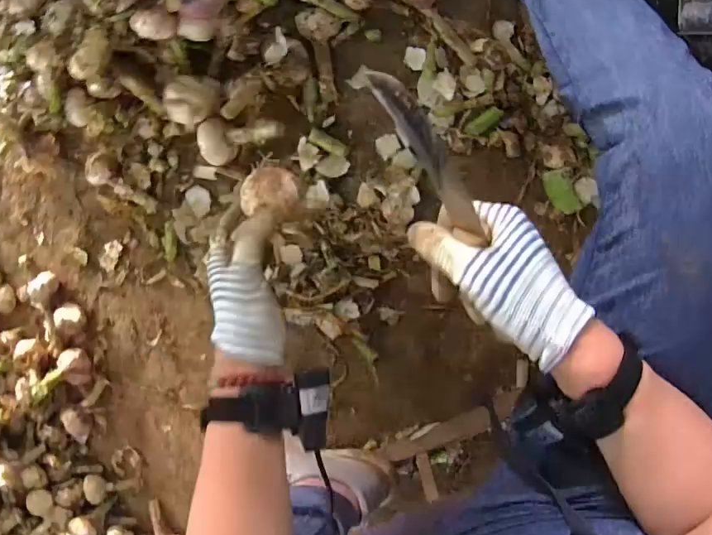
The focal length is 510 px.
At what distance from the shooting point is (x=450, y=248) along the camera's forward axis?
12.37 inches

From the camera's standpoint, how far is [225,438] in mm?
354

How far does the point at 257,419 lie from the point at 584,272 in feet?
0.95

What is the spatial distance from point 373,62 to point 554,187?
0.860 ft

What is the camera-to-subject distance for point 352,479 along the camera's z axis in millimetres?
581

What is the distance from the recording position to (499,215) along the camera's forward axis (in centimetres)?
32.3

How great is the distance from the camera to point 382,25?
56.8cm

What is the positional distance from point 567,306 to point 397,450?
39.7cm

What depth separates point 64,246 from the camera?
63.8cm

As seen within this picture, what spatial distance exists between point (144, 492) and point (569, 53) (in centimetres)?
81.6

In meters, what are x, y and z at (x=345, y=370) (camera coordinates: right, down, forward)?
(-0.012, 0.130, 0.642)

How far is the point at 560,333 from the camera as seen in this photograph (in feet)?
0.97

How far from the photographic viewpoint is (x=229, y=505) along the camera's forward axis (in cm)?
32.4

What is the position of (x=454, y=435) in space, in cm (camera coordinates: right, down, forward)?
(14.2, 22.1, 65.7)

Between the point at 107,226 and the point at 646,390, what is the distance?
2.123 feet

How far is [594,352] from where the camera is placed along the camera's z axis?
0.29 meters

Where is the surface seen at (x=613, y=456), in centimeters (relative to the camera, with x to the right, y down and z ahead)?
(19.5, 12.6, 31.5)
